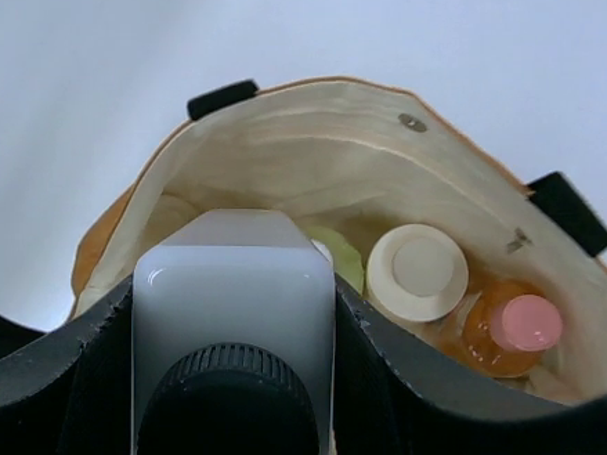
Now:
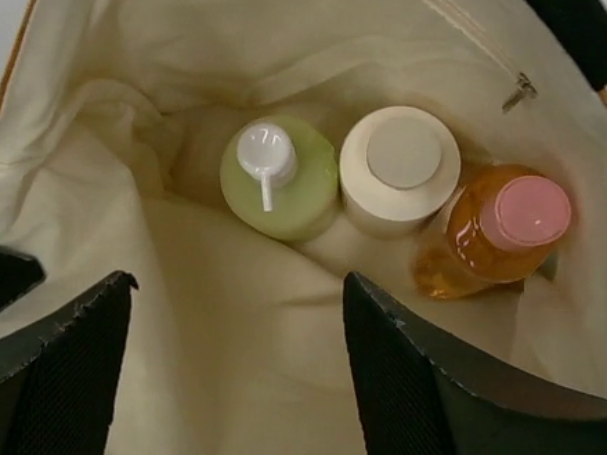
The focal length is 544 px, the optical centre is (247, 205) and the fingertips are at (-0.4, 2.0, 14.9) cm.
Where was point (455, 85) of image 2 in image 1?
[466, 219]
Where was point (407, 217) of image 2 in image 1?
[424, 318]
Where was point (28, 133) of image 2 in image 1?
[119, 264]
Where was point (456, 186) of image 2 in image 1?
[465, 293]
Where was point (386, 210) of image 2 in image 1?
[407, 312]
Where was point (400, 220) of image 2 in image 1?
[418, 320]
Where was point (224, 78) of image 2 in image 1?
[260, 196]
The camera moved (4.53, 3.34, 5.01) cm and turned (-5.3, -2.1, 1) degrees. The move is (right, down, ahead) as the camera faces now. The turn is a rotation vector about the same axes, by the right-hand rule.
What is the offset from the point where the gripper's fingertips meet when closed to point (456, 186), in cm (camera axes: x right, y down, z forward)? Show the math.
In image 1: (465, 293)
Lens distortion: small
Corrected for the turn = (465, 293) rotated by (5.3, 2.1, -1) degrees = (487, 239)
Disparity in y = 239 - 186 = 53 px
Pixels from centre = 239 - 205 = 34 px
Depth = (focal length * move down - pixels from centre * move ahead) / disparity = (544 * 3.34 - 34 * 5.01) / 53 = (1816.96 - 170.34) / 53 = 1646.62 / 53 = 31.1 cm
Right of the camera ≈ 12.1 cm
Down from the camera ≈ -1.1 cm
Offset = (right, down, depth) - fingertips = (12.1, -1.1, 31.1) - (-0.4, 2.0, 14.9) = (12.5, -3.1, 16.2) cm
Between the fingers? no
